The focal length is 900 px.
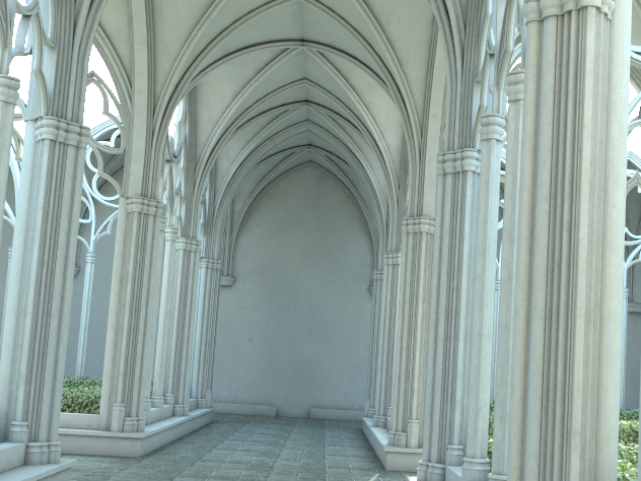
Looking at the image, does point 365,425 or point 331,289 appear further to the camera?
point 331,289

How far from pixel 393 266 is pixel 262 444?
187 inches

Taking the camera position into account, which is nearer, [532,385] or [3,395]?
[532,385]

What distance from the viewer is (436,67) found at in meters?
14.4

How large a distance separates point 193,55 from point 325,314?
13.5 metres

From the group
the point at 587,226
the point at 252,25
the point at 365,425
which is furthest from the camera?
the point at 365,425

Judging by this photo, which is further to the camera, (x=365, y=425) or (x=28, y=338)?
(x=365, y=425)

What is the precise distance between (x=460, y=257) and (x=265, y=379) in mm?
17895

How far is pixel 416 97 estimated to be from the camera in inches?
581

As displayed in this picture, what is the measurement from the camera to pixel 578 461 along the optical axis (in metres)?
5.01

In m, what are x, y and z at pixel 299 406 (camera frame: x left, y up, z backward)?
(0.62, -4.97, -26.90)

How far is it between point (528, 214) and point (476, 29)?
5159 millimetres

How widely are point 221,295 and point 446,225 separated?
1794 cm

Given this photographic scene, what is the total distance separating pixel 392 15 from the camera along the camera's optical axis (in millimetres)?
14182

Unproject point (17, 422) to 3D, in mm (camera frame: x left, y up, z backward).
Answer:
(3141, -1900, -9579)

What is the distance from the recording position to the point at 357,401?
26.9m

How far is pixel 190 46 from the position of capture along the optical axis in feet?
47.8

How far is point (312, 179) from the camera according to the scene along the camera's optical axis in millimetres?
27858

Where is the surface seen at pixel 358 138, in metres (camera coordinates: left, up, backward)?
(-0.95, 2.51, -22.29)

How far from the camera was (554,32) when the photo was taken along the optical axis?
5.56 meters

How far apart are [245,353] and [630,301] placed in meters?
11.9

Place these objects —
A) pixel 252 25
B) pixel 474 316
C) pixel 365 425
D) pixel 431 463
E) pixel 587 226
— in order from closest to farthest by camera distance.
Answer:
pixel 587 226
pixel 474 316
pixel 431 463
pixel 252 25
pixel 365 425

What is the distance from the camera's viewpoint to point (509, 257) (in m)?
7.14
